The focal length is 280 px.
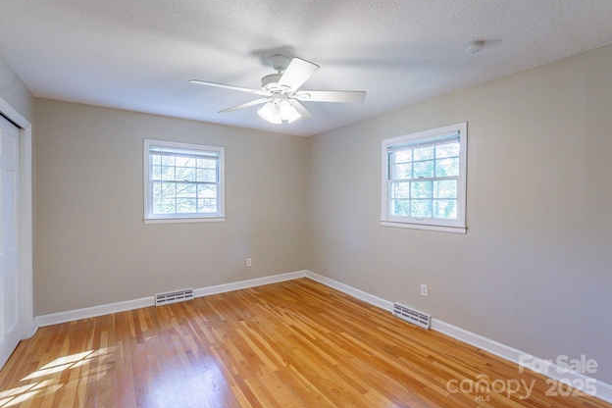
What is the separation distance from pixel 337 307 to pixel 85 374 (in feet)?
8.28

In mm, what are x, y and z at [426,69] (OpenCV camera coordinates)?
(991, -1111, 2316)

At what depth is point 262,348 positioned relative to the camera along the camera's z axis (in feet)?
8.45

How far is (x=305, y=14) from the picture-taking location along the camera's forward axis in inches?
64.4

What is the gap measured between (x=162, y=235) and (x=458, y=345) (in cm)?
358

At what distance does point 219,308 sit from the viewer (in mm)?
3503

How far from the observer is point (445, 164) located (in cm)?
292

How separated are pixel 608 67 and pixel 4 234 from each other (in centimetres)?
475

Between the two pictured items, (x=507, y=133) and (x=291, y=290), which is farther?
(x=291, y=290)

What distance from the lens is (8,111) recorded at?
88.4 inches

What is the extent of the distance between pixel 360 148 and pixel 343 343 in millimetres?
2448

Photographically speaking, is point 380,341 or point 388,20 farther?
point 380,341

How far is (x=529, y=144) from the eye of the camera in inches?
91.0

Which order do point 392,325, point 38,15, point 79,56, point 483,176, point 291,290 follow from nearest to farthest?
point 38,15 → point 79,56 → point 483,176 → point 392,325 → point 291,290

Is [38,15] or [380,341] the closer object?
[38,15]

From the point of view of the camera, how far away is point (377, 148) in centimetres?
362

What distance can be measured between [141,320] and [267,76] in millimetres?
2951

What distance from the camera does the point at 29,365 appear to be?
7.52 feet

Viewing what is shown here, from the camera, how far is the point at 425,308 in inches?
121

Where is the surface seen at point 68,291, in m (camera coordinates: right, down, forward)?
(-2.65, 0.98, 3.14)

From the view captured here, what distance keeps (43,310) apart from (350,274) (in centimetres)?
361

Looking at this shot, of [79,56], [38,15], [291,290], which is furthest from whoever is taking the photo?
[291,290]

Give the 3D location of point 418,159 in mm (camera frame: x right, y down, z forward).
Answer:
(1272, -505, 3182)
